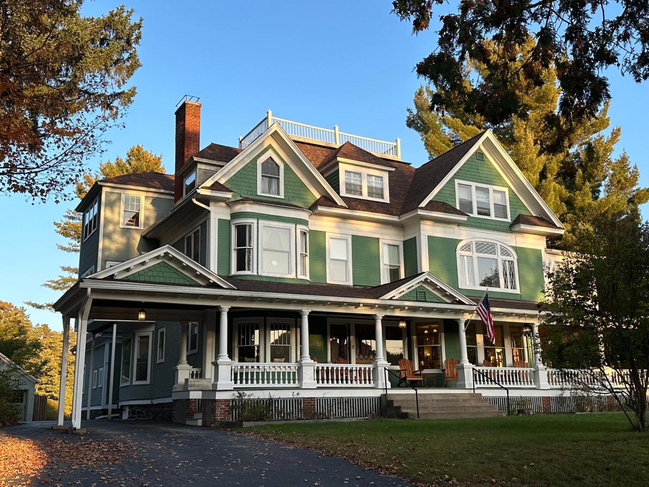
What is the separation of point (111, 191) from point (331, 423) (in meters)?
14.1

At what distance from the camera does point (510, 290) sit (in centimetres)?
2498

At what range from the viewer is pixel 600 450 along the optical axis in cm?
1064

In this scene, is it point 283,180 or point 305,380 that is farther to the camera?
point 283,180

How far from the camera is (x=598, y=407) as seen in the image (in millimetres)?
22375

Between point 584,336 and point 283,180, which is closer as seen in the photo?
point 584,336

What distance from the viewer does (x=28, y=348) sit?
3988cm

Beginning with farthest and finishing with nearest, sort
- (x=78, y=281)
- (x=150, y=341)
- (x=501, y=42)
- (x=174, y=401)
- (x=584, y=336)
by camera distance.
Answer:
(x=150, y=341), (x=174, y=401), (x=78, y=281), (x=584, y=336), (x=501, y=42)

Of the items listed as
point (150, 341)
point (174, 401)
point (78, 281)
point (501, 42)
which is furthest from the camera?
point (150, 341)

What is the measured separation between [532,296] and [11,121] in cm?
1982

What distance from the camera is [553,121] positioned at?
1096 cm

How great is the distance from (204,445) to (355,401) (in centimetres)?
717

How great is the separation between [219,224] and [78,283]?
5469 mm

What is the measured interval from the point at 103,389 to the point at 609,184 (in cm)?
2934

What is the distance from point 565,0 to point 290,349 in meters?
14.0

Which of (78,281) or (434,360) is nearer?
(78,281)

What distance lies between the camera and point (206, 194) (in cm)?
2059

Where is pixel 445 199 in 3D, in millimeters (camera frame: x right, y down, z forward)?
(4553, -1673, 24891)

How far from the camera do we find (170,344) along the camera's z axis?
2423 cm

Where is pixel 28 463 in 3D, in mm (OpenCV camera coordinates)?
(-4800, 3565, 10672)

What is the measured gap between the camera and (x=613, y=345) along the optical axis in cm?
1295

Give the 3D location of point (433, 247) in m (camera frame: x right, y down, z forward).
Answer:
(3.95, 0.16, 23.97)

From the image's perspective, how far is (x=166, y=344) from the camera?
2456cm
